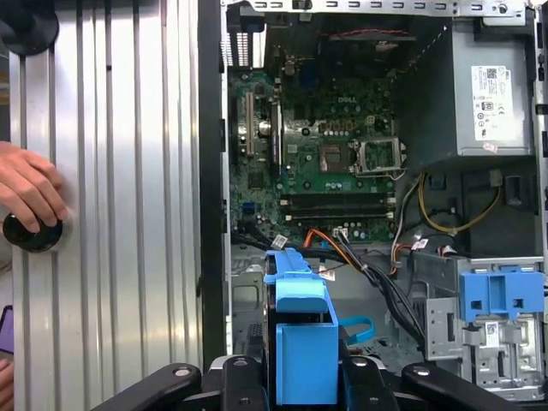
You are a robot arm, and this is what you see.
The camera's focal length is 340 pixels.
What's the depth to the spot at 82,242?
About 18.7 inches.
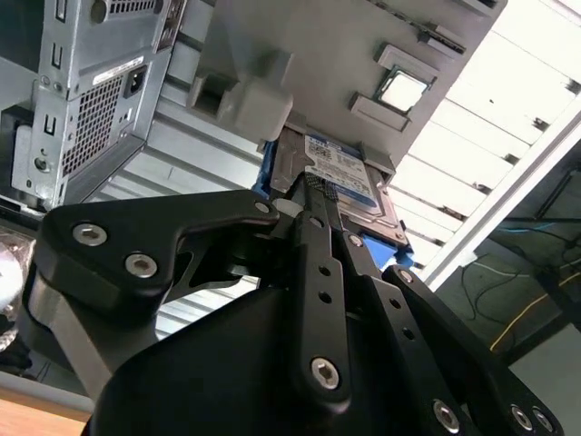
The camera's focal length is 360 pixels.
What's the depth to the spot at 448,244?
About 16.9 inches.
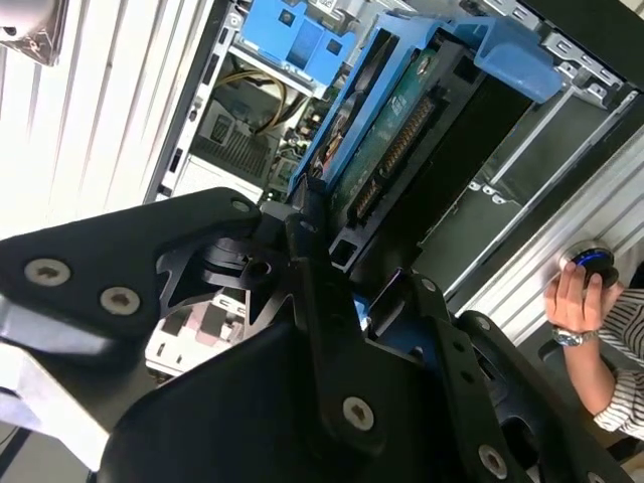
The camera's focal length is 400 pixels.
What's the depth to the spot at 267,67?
About 13.0 inches.
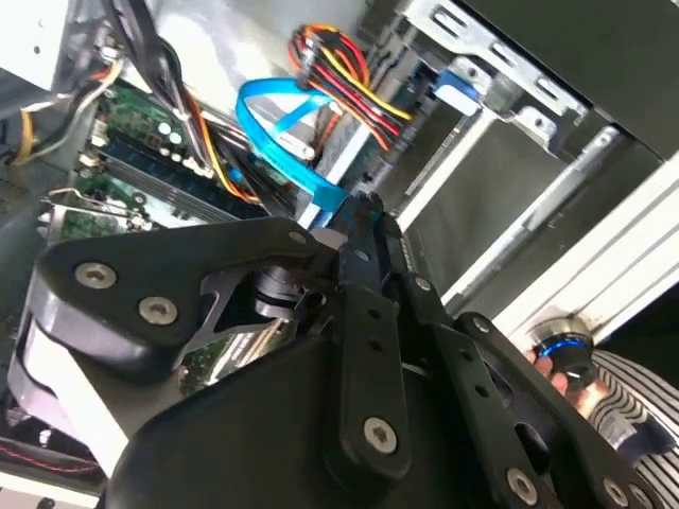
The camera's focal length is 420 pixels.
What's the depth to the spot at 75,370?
About 2.6 inches.
